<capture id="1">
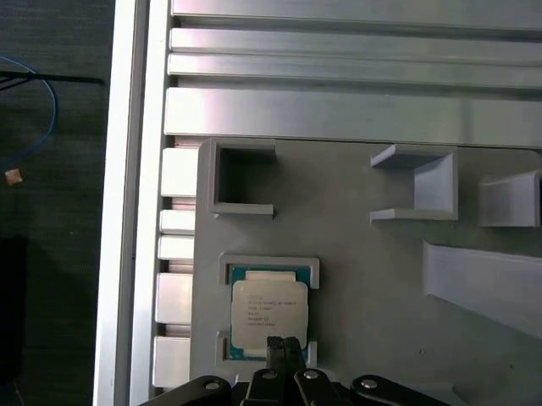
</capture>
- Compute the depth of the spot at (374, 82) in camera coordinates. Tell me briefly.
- Estimated at 21.7 centimetres.
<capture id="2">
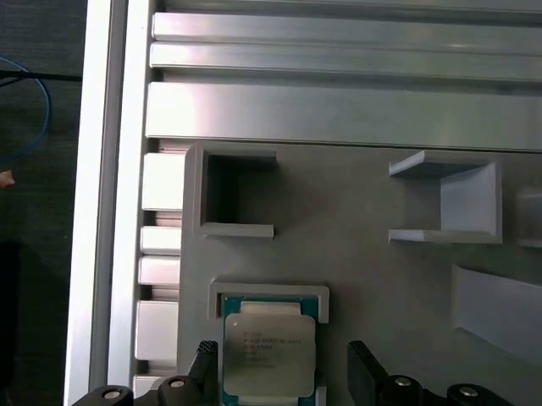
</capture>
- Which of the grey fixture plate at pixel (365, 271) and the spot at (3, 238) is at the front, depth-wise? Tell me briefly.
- Should be the grey fixture plate at pixel (365, 271).
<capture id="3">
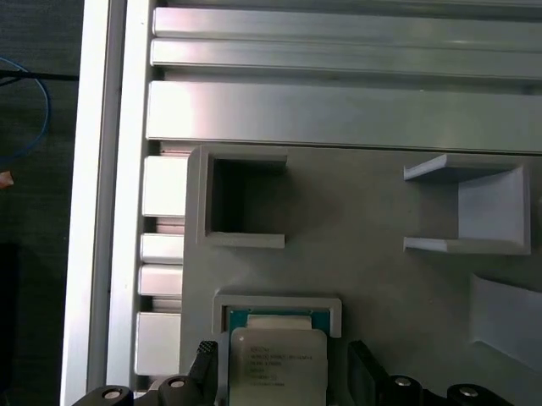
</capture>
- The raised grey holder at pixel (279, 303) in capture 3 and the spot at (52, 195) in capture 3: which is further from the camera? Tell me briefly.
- Farther: the spot at (52, 195) in capture 3
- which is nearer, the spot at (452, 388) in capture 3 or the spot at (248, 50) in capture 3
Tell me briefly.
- the spot at (452, 388) in capture 3
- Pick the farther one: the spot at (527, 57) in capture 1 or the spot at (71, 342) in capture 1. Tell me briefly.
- The spot at (71, 342) in capture 1, it's more distant.
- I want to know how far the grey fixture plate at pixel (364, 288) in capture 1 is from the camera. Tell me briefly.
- 20.4 centimetres.
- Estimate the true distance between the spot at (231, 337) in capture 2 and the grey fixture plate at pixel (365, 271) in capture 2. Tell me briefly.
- approx 7.5 centimetres
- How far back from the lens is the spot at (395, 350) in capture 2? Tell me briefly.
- Roughly 17.1 centimetres.
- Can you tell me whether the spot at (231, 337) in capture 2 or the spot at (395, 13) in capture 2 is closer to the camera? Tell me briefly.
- The spot at (231, 337) in capture 2, I think.
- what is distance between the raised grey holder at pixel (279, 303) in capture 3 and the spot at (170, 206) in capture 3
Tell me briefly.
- My estimate is 7.3 centimetres.
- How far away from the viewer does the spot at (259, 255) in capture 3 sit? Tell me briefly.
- The spot at (259, 255) in capture 3 sits about 16.3 centimetres away.
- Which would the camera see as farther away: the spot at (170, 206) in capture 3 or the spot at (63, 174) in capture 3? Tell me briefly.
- It would be the spot at (63, 174) in capture 3.
